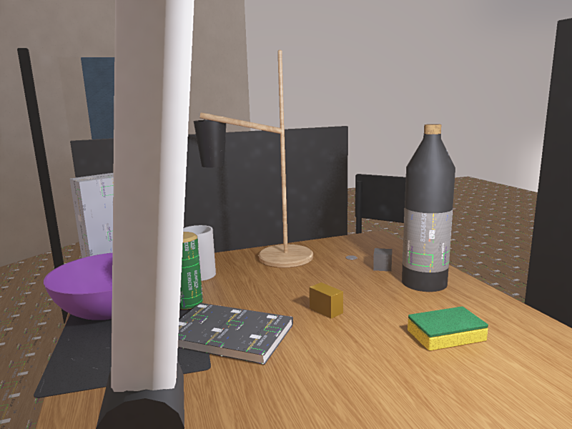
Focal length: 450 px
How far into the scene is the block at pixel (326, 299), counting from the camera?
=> 772 millimeters
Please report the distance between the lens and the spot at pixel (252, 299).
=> 856 millimeters
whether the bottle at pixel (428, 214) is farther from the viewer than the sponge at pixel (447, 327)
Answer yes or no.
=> Yes
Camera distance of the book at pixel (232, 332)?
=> 703 millimeters
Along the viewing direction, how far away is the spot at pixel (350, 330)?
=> 733 millimeters
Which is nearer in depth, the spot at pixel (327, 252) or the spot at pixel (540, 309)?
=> The spot at pixel (327, 252)
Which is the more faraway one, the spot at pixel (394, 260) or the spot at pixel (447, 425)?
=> The spot at pixel (394, 260)
